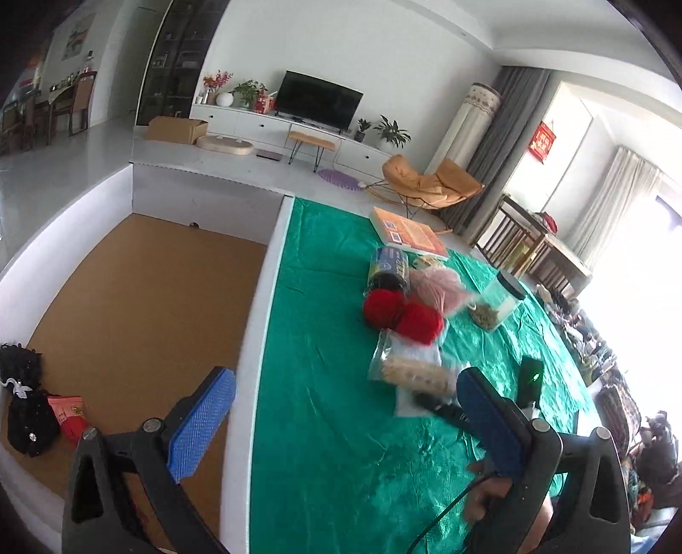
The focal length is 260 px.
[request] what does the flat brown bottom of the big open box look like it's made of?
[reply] cardboard, by the look of it
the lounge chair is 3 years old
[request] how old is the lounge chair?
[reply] 3 years old
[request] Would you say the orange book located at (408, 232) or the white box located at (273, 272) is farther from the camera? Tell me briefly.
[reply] Farther: the orange book
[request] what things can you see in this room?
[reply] there's a big open box, a green sheet with a book, a jar, red fluffy things and some packets on it, plus a tv, a lounge chair, plants and curtains.
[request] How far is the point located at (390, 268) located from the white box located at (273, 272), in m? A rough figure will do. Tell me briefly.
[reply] ~0.23 m
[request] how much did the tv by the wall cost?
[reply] i can't tell what the tv cost from a photo.
